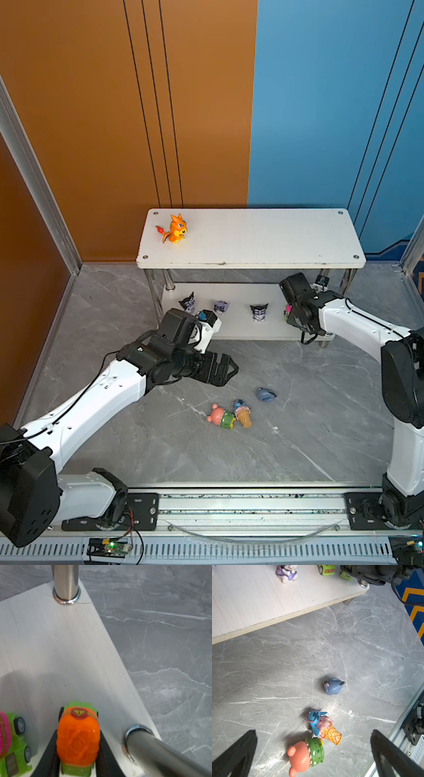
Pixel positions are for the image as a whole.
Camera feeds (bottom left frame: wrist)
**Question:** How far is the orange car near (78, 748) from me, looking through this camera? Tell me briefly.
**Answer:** It's about 65 mm away.

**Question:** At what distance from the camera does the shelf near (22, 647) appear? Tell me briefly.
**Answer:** It's 101 mm away.

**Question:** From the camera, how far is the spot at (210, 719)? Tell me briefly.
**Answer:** Estimated at 216 mm.

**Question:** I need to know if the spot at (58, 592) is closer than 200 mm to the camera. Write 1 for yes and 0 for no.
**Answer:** 1

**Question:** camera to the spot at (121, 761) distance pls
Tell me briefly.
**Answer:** That's 109 mm.

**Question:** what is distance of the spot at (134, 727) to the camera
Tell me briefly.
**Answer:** Close to 114 mm.

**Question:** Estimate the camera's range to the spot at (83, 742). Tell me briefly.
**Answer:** Around 65 mm.

